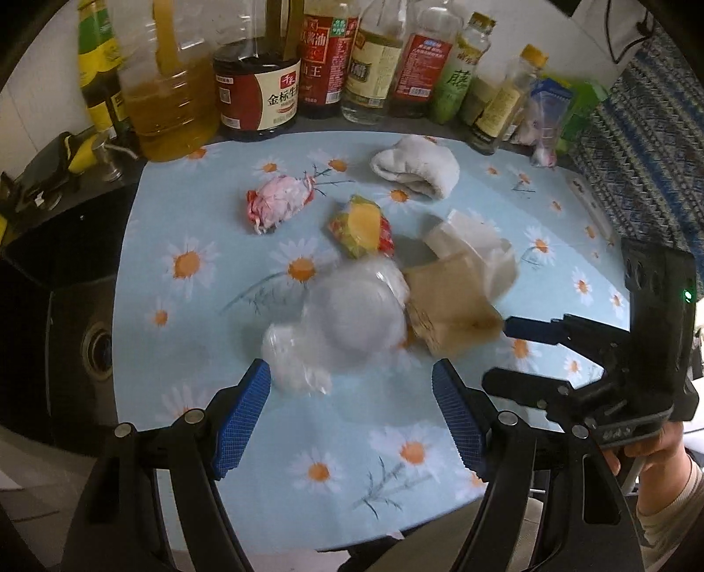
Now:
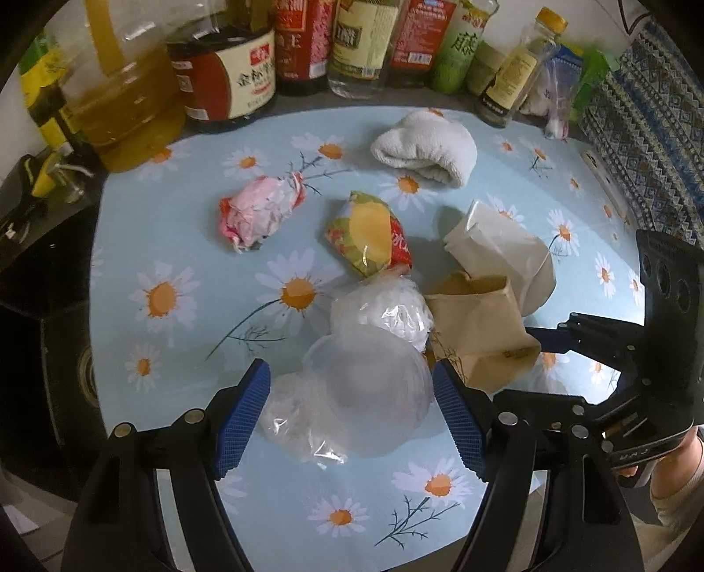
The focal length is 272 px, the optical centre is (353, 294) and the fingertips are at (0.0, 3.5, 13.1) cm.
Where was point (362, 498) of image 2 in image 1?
[340, 454]
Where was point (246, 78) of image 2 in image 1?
[275, 98]
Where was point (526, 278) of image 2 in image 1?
[489, 265]
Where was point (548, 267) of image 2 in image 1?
[511, 260]
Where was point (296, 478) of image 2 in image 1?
[278, 426]
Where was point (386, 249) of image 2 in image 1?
[374, 239]
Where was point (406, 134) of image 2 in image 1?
[398, 153]
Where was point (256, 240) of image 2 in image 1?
[273, 223]
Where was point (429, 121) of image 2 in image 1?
[419, 143]
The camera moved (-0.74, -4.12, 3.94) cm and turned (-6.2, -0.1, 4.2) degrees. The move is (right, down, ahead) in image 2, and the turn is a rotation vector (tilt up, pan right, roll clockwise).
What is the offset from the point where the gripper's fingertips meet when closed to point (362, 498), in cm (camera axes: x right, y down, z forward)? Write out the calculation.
Match in image 1: (340, 454)
Lens distortion: too large to triangulate
Depth ≈ 14.8 cm
Right of the camera ≈ 0.6 cm
Down from the camera ≈ 14.0 cm
Offset = (right, down, depth) − fingertips = (0.6, 14.0, 14.8) − (0.0, 3.5, 13.1) = (0.6, 10.5, 1.7) cm
Between the fingers? no
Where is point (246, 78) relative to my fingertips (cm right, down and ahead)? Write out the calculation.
Match in image 1: (275, 98)
Lens distortion: too large to triangulate
Depth ≈ 16.5 cm
Right of the camera ≈ -9.2 cm
Down from the camera ≈ -18.5 cm
Offset = (right, down, depth) − fingertips = (-9.2, -18.5, 16.5) − (0.0, 3.5, 13.1) = (-9.2, -22.0, 3.4) cm
Between the fingers? no
